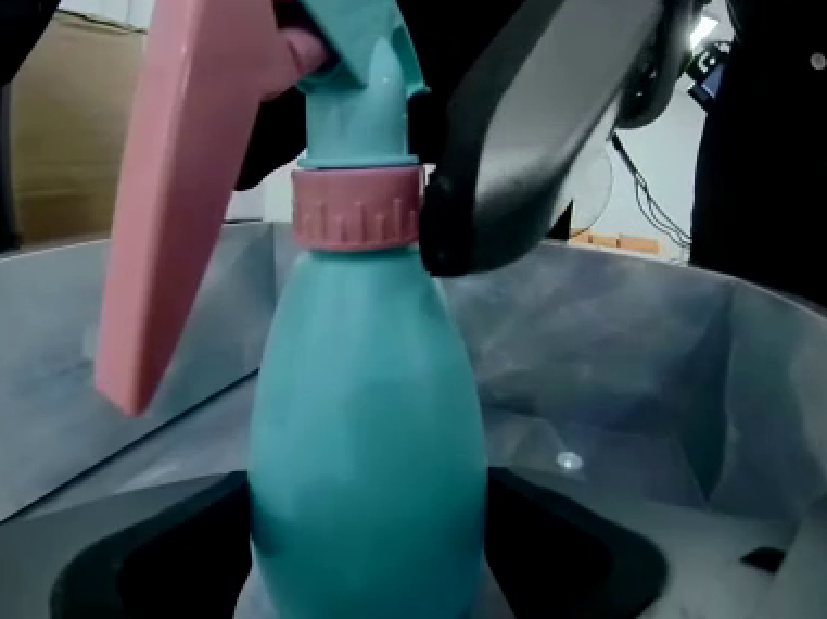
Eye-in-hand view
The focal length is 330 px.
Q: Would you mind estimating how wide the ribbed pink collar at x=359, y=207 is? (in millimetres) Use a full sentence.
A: The ribbed pink collar at x=359, y=207 has a width of 12 millimetres.
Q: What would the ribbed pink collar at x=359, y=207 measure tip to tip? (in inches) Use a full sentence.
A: Tip to tip, the ribbed pink collar at x=359, y=207 measures about 0.8 inches.
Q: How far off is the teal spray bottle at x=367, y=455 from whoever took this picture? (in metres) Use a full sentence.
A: From the viewpoint of this photo, the teal spray bottle at x=367, y=455 is 0.047 metres away.
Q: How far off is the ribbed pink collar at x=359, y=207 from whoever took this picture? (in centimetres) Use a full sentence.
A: In camera coordinates, the ribbed pink collar at x=359, y=207 has a depth of 4.5 centimetres.
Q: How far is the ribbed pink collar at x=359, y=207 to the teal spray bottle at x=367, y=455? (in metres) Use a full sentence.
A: Measured in 3D, the distance from the ribbed pink collar at x=359, y=207 to the teal spray bottle at x=367, y=455 is 0.036 metres.
